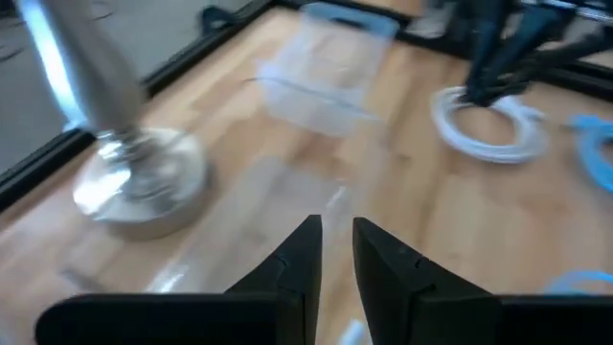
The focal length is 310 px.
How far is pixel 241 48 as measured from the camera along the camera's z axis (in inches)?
20.63

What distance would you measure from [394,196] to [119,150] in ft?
0.940

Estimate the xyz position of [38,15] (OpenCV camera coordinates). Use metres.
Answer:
(-0.164, -0.097, 0.187)

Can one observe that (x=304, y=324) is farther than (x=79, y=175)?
No

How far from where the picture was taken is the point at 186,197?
301mm

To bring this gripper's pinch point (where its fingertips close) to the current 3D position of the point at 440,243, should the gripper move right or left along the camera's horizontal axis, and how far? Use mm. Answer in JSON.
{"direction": "right", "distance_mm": 128}

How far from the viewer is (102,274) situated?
28.5 centimetres

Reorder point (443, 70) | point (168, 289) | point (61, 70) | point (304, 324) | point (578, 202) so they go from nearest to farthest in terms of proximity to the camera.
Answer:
1. point (304, 324)
2. point (61, 70)
3. point (168, 289)
4. point (578, 202)
5. point (443, 70)

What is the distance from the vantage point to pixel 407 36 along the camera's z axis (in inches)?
21.35

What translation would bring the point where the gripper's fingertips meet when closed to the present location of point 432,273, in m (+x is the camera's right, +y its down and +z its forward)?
(0.016, 0.002, -0.044)

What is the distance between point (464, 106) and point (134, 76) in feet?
1.417

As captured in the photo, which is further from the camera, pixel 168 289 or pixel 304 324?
pixel 168 289

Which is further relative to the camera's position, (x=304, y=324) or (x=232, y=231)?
(x=232, y=231)

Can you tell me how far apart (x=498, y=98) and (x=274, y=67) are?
326mm

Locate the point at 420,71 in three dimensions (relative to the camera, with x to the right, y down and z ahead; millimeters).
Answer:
(187, -175, 516)

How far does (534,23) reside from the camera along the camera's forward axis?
0.246 metres

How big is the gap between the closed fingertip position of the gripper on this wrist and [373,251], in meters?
0.030

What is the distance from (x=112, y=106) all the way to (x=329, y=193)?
225 mm

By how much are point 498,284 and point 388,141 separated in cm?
20.7

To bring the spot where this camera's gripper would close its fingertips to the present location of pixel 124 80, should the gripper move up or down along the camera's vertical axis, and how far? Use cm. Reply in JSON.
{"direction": "up", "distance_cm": 9.2}

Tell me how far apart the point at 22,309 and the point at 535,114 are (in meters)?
0.623

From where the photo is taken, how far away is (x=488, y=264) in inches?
12.37

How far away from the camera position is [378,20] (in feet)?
1.505

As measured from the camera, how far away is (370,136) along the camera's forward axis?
0.419 meters

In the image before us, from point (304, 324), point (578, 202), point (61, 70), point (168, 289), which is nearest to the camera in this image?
point (304, 324)

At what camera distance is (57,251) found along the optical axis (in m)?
0.296

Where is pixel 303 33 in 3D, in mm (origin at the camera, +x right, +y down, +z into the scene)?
(-11, -256, 553)
